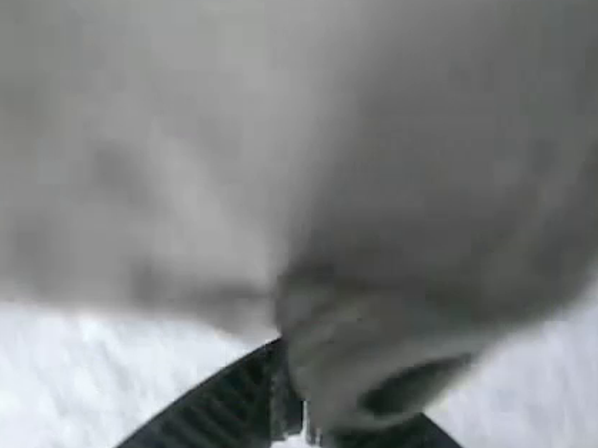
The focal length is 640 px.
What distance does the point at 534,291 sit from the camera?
0.460 feet

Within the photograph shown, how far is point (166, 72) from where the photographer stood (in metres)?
0.119

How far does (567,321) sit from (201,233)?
90 millimetres

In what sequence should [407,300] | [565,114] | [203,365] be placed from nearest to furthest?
[565,114] < [407,300] < [203,365]

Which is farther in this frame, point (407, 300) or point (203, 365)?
point (203, 365)

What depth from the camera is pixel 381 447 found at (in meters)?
0.100

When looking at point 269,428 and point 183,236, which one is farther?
point 183,236

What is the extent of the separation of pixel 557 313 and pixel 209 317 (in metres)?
0.085

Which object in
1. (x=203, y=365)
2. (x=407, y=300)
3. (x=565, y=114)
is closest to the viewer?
(x=565, y=114)

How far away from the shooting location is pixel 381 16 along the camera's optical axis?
106 mm

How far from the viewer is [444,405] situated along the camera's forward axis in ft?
0.591

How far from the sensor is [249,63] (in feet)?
0.383

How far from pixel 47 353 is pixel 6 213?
0.049 m

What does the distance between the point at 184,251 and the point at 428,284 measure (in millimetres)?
56

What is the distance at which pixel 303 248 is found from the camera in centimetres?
13.9

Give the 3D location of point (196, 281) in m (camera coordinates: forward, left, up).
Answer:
(0.153, 0.024, -0.014)

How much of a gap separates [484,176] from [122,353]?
111 mm

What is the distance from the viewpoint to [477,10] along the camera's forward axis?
10.4cm

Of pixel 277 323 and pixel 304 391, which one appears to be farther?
pixel 277 323

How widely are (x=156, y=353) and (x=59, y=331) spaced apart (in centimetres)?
2.6

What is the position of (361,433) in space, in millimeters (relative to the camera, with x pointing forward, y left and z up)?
(104, -10, -35)

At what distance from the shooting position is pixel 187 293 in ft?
0.518

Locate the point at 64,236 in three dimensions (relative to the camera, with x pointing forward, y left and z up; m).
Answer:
(0.154, 0.054, -0.003)
